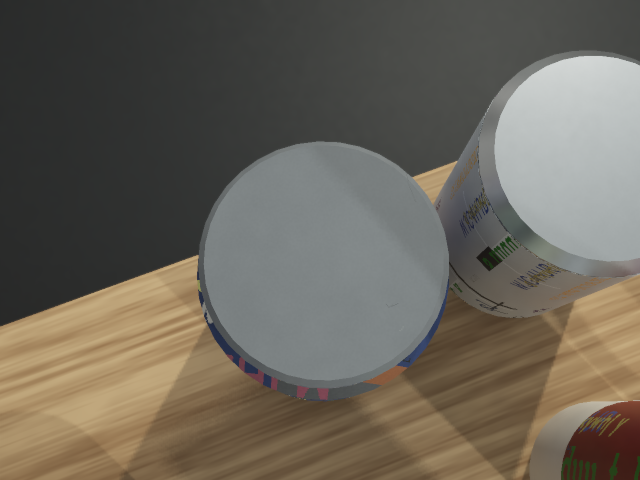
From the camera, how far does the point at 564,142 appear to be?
218 mm

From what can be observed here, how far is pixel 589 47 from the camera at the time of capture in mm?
1072

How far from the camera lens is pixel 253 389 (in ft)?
1.011

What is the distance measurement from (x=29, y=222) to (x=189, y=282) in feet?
2.538

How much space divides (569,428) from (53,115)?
0.944 meters

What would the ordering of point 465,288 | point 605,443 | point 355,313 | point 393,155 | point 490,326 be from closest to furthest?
1. point 355,313
2. point 605,443
3. point 465,288
4. point 490,326
5. point 393,155

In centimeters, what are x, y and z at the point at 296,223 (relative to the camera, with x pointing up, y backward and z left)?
(0.5, -21.6, 0.7)

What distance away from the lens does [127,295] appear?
317mm

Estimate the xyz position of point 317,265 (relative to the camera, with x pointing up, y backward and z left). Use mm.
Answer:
(-8, -213, 1)

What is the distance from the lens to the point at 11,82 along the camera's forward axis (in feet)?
3.460

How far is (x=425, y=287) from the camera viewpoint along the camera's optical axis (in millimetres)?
211

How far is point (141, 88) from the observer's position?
105.3 cm

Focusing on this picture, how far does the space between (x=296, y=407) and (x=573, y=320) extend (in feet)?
0.420

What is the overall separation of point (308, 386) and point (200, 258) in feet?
0.163

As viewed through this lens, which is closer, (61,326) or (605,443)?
(605,443)

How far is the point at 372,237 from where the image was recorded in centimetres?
21.5

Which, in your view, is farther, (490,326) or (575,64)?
(490,326)
